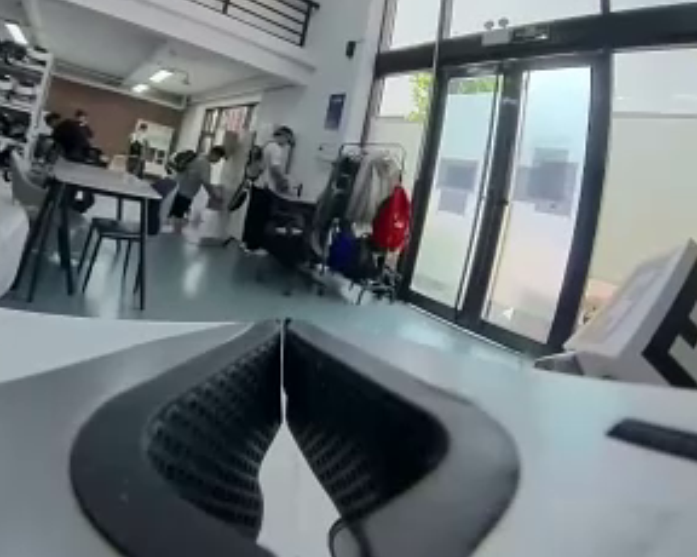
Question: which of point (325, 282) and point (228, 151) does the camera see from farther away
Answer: point (228, 151)

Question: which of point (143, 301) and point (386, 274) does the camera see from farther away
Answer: point (386, 274)

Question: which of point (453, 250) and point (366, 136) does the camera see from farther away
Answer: point (366, 136)

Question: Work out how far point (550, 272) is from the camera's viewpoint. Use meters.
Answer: 2.76

